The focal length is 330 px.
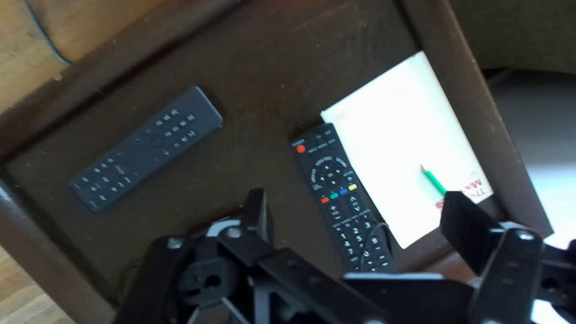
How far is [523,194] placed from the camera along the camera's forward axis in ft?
1.189

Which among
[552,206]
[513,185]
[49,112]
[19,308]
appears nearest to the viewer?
[49,112]

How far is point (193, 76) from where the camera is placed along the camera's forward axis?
0.348m

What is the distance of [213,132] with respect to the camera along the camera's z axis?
1.127ft

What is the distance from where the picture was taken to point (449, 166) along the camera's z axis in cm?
37.4

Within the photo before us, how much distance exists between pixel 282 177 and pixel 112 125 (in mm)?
192

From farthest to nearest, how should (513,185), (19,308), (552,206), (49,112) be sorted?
1. (19,308)
2. (552,206)
3. (513,185)
4. (49,112)

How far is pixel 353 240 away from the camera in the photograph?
0.371 metres

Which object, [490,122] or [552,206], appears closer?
[490,122]

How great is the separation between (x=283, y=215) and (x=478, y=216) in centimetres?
27.4

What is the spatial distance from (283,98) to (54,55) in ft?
3.096

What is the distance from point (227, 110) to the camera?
358mm

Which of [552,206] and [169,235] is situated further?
[552,206]

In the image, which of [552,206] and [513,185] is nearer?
[513,185]

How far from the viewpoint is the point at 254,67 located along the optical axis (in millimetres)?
349

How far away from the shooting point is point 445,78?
351mm

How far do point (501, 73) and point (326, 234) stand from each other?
98.5 centimetres

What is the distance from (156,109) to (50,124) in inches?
4.29

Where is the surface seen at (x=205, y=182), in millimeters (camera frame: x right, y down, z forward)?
(-96, 22, 374)

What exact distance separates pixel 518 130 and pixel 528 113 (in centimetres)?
6.6

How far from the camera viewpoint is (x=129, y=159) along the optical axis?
0.342 m

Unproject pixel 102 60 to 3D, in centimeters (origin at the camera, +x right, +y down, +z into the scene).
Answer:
(-18.3, -10.0, 32.1)

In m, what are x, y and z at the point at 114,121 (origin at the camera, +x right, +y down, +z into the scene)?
(-0.189, -0.045, 0.353)
